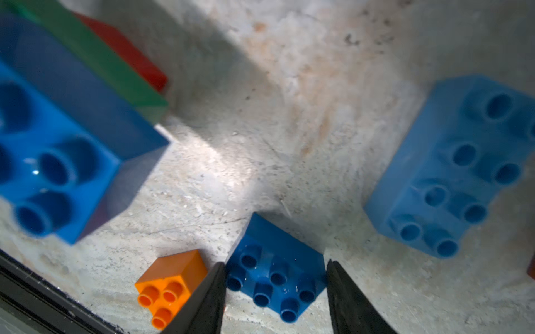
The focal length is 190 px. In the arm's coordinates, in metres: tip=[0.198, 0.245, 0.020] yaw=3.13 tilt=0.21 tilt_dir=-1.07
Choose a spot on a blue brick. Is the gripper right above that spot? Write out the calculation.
Blue brick: at (274, 278)
Where the gripper would land: (271, 272)
Offset right in the picture: about 0.002 m
Offset up in the picture: about 0.002 m
Picture right, in the arm's axes = (cos(yaw), sin(yaw)) = (cos(3.13), sin(3.13)) = (-1.000, 0.012)
Picture up, in the arm's axes = (-sin(yaw), cos(yaw)) = (-0.012, -1.000)
Move = offset right * picture right + offset up * picture up = 0.002 * (-1.000, 0.012) + 0.002 * (-0.012, -1.000) = (-0.002, -0.002) m
Goal = tip + move = (0.198, 0.245) + (-0.002, -0.002) = (0.196, 0.243) m
Distance to move = sqrt((-0.002)^2 + (-0.002)^2) = 0.003 m
Lined up (within 0.02 m)? 0.003 < 0.02, so yes
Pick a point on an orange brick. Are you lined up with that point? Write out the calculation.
Orange brick: at (170, 283)
Where the gripper would land: (271, 272)
Offset right in the picture: about -0.056 m
Offset up in the picture: about -0.013 m
Picture right, in the arm's axes = (cos(yaw), sin(yaw)) = (cos(3.13), sin(3.13)) = (-1.000, 0.012)
Picture up, in the arm's axes = (-sin(yaw), cos(yaw)) = (-0.012, -1.000)
Move = offset right * picture right + offset up * picture up = -0.056 * (-1.000, 0.012) + (-0.013) * (-0.012, -1.000) = (0.056, 0.012) m
Goal = tip + move = (0.198, 0.245) + (0.056, 0.012) = (0.254, 0.257) m
Distance to move = sqrt(0.056^2 + 0.012^2) = 0.057 m
Lined up (within 0.02 m)? 0.057 >= 0.02, so no
